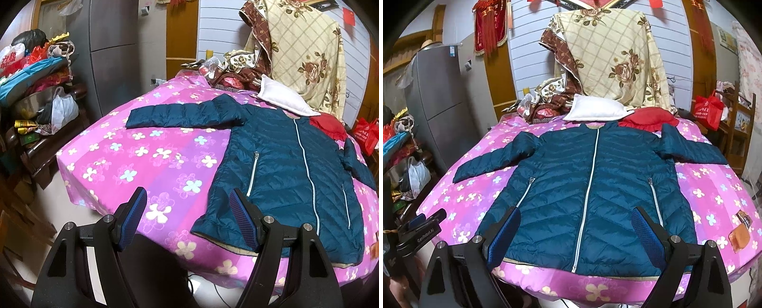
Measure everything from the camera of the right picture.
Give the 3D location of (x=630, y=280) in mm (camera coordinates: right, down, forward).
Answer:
(109, 215, 206)

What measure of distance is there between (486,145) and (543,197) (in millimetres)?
620

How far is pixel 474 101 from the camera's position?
1389mm

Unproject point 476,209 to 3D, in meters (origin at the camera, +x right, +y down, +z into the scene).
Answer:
(-0.320, 0.134, 0.391)

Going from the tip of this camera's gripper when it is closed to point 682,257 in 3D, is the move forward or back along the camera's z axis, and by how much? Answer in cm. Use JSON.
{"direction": "back", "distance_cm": 8.0}

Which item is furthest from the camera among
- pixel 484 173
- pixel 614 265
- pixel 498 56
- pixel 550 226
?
pixel 498 56

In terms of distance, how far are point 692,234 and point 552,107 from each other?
1.12 meters

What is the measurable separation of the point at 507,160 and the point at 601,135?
16.75 inches

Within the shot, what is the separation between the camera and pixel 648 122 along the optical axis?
2.324 feet

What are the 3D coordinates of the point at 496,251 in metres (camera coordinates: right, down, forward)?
(-0.045, 0.048, 0.066)

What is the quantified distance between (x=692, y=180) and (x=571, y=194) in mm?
416

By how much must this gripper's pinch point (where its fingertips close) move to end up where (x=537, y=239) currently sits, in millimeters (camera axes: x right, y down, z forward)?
(-76, 110, 143)

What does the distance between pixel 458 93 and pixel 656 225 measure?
1.75m

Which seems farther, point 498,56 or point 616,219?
point 498,56

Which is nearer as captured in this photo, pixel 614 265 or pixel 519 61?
pixel 614 265

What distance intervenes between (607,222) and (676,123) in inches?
32.45

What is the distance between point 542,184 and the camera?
0.42m

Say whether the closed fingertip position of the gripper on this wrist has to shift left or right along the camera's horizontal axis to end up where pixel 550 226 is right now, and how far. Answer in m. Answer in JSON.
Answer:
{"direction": "left", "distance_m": 0.050}

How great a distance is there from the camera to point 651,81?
87.1 cm

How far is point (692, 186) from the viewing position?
0.36m

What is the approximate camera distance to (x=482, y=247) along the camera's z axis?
6.1 centimetres

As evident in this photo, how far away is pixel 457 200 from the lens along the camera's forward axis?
42.3cm

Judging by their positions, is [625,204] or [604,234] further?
[625,204]

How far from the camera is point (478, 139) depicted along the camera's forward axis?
157.4cm

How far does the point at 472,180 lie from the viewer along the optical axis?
52.3 centimetres

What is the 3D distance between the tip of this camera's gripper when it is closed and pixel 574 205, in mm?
216

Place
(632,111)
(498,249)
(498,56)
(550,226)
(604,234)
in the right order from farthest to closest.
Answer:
(498,56) → (632,111) → (550,226) → (604,234) → (498,249)
